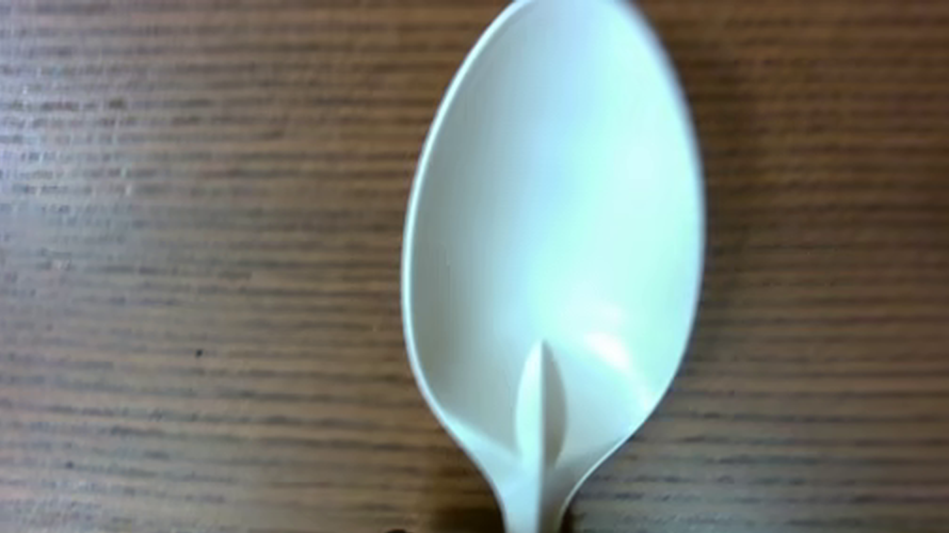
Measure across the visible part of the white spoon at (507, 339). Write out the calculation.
True size ≈ 3.7 cm
Endpoints: (407, 339), (686, 339)
Size in the image = 686 − 407 = 279 px
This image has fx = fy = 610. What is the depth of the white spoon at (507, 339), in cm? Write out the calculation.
Distance = focal length × true size ÷ size in the image = 610 × 3.7 ÷ 279 = 8.1 cm
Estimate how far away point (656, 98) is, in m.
0.074
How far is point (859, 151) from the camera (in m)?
0.083
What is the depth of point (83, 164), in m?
0.086
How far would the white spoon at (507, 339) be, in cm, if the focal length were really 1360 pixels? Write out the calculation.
Distance = focal length × true size ÷ size in the image = 1360 × 3.7 ÷ 279 = 18.0 cm
